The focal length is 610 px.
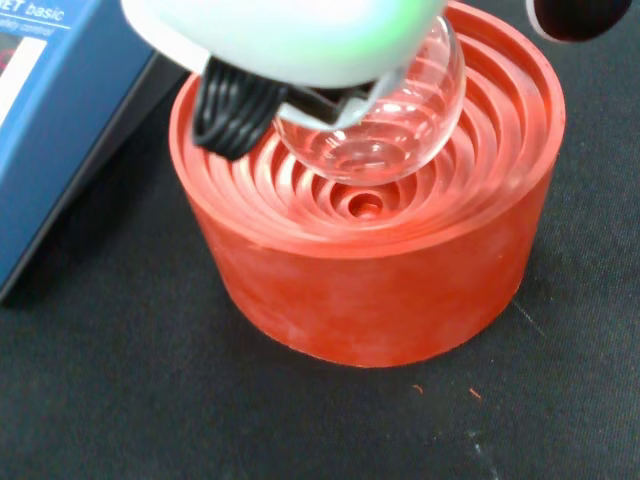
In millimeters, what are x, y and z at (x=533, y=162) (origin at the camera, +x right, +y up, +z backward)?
(46, 17, -135)

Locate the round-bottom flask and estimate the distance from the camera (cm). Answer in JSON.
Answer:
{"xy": [375, 120], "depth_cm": 13.5}

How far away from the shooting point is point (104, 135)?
185mm

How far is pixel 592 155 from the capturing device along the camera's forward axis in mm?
194

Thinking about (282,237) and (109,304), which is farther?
(109,304)

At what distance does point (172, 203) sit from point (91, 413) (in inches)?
2.77

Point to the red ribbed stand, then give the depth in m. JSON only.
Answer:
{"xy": [381, 270], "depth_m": 0.125}

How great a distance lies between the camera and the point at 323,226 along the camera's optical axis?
0.15m

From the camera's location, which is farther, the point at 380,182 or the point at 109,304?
the point at 109,304

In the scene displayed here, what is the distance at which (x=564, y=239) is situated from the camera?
0.18 metres

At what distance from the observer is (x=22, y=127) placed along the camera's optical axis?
0.534 feet

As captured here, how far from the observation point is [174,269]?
0.597 feet

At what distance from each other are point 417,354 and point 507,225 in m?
0.04

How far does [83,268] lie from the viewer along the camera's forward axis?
0.607 ft

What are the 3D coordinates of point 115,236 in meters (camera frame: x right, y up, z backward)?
(-0.065, 0.001, -0.192)

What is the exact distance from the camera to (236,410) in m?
0.15

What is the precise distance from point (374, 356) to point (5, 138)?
4.41 inches

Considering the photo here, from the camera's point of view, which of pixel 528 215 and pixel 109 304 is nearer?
pixel 528 215

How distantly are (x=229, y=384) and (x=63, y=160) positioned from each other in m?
0.08
